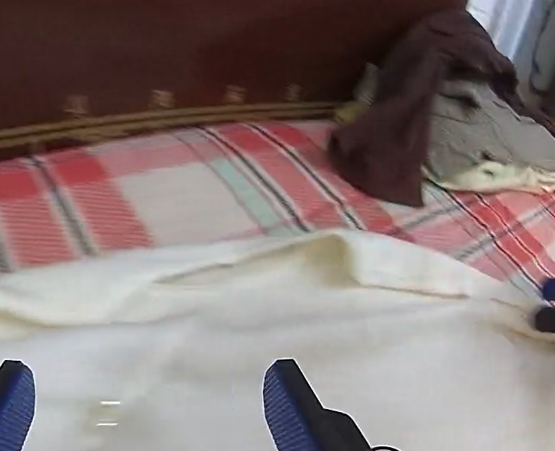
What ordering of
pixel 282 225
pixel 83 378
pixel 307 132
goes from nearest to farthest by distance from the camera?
pixel 83 378 < pixel 282 225 < pixel 307 132

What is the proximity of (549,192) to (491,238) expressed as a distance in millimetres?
192

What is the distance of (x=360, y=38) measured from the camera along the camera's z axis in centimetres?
45.9

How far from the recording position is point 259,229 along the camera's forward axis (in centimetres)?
31.4

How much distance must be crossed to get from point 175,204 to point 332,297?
0.12 meters

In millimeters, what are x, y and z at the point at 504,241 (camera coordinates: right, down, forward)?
(213, 13, 400)

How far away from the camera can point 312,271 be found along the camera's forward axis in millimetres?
290

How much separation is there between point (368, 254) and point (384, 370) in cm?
9.3

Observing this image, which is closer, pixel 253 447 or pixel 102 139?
pixel 253 447

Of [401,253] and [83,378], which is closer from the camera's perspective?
[83,378]

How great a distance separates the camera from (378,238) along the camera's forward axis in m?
0.34

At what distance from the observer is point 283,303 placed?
0.837 feet

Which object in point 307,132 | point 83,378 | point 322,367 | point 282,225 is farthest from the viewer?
point 307,132

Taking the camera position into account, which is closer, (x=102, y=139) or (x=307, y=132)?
(x=102, y=139)

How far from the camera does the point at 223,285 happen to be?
245 millimetres

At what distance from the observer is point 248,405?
0.21 m

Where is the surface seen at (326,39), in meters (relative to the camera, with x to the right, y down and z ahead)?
(0.056, -0.180, 0.437)

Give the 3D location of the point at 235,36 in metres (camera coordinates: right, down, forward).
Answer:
(-0.030, -0.160, 0.378)

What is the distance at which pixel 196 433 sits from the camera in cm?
19.0

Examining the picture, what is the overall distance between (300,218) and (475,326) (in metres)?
0.15

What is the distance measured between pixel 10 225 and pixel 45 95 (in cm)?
11.3

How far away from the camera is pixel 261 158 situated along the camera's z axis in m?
0.38

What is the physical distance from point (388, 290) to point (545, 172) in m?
0.32
